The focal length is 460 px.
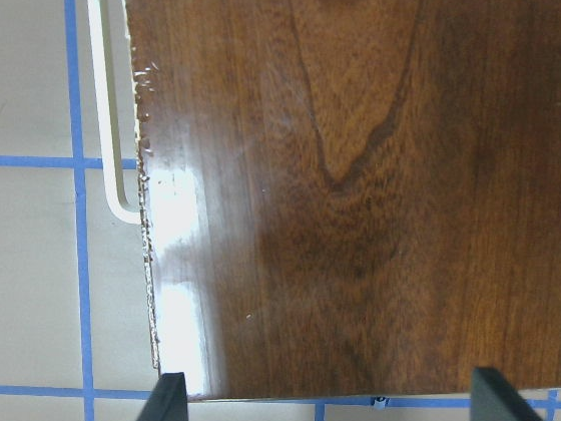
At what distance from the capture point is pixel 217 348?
249 millimetres

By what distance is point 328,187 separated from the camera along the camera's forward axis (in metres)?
0.235

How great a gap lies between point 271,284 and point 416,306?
0.077m

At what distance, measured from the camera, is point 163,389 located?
132mm

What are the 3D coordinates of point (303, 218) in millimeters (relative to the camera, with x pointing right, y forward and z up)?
(12, 237, -4)

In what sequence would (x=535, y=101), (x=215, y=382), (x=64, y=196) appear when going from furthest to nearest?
(x=64, y=196) > (x=215, y=382) > (x=535, y=101)

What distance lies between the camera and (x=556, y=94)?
22.4 centimetres

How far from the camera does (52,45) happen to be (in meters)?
0.435

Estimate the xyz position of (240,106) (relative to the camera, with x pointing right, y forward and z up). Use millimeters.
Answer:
(-19, 230, 51)

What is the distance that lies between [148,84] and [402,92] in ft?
0.407

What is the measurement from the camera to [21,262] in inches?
18.40

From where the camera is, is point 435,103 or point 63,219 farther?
point 63,219

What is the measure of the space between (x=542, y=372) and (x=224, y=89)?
0.223 m

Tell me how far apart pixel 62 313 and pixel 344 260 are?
1.162 feet

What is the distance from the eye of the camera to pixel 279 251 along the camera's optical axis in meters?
0.240

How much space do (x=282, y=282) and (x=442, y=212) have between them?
9.0 cm

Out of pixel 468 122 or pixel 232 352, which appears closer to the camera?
pixel 468 122

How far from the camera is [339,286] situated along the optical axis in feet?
0.794

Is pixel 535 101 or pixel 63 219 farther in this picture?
pixel 63 219

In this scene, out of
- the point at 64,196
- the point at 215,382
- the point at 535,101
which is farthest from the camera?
the point at 64,196

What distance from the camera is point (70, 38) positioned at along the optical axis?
1.422 ft

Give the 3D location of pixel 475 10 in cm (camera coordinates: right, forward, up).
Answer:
(9.3, 22.0, 9.5)

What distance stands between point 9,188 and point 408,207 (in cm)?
39.6
